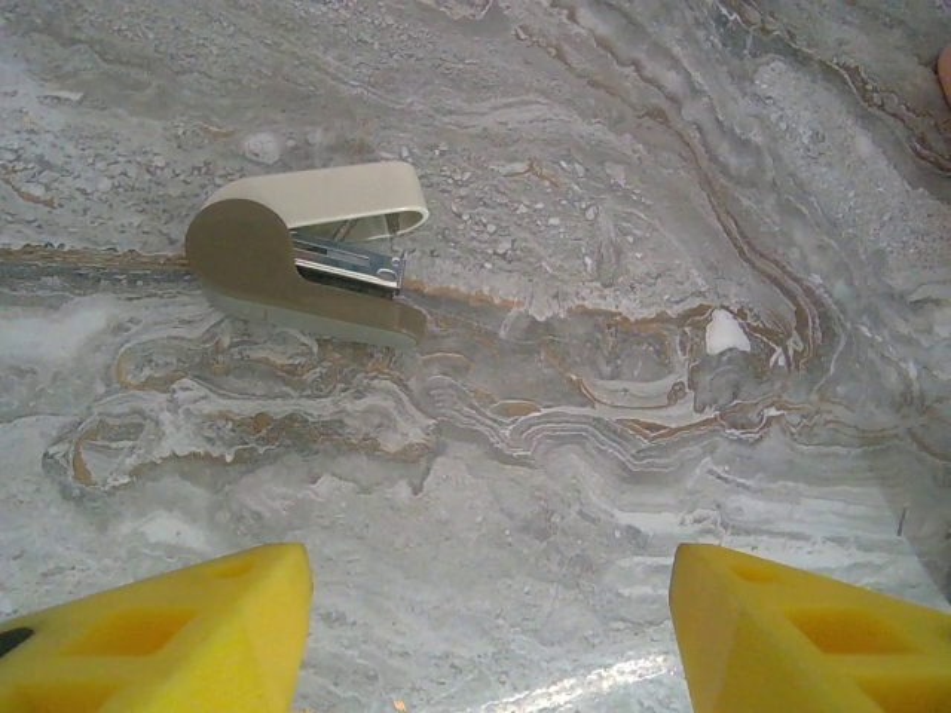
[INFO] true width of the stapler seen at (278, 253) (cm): 4.5
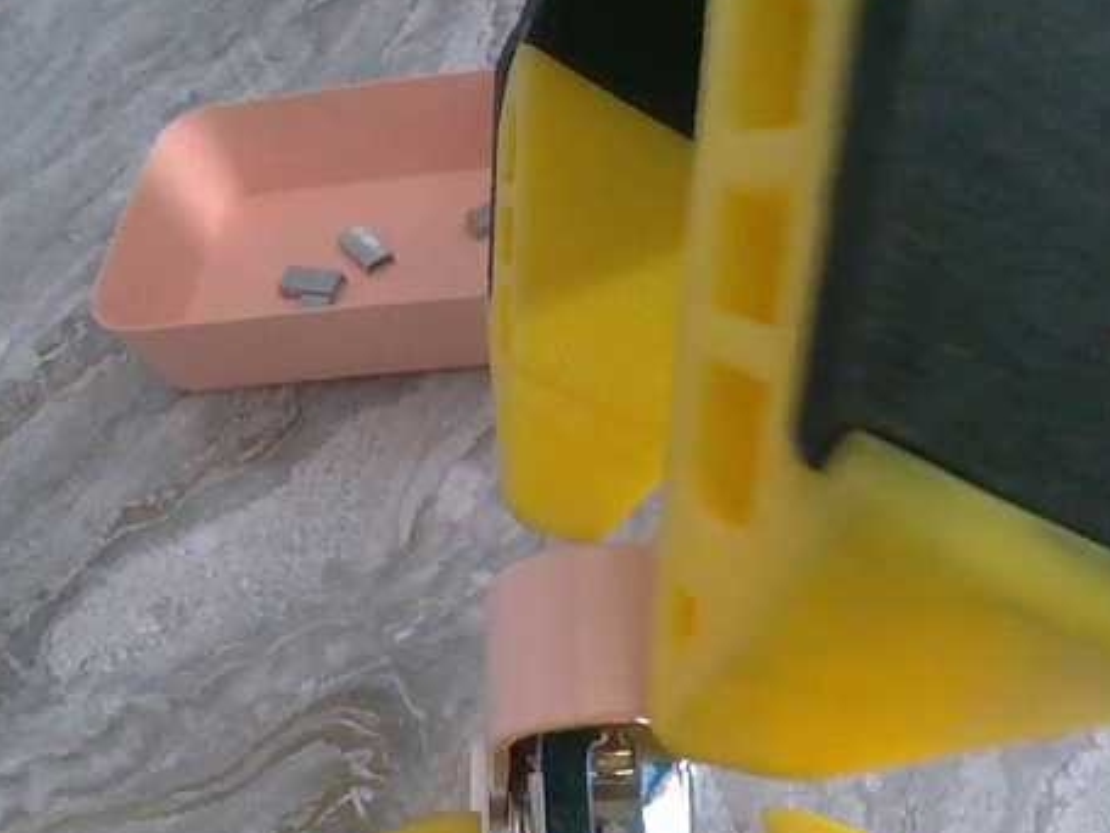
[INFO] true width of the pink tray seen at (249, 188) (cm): 14.1
